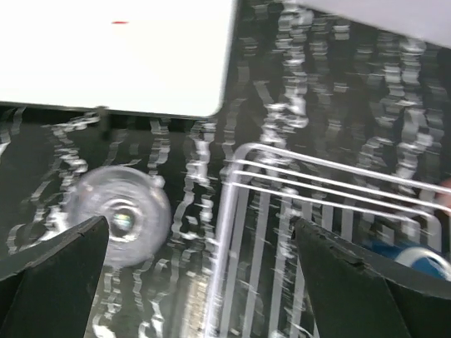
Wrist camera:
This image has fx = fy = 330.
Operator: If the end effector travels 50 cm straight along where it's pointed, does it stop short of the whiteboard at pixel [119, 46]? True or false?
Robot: False
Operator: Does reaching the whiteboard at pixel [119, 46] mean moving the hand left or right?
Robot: The side of the gripper that the whiteboard at pixel [119, 46] is on is the left.
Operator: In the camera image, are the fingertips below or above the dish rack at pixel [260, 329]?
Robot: The fingertips appear above the dish rack at pixel [260, 329] in the camera image.
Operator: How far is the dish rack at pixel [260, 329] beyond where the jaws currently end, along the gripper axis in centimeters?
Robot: The approach depth from the fingertips to the dish rack at pixel [260, 329] is about 4.4 cm.
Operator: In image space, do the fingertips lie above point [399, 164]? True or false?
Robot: False.
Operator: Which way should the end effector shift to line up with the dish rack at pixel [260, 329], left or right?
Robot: To line up with the dish rack at pixel [260, 329], the gripper must shift right.
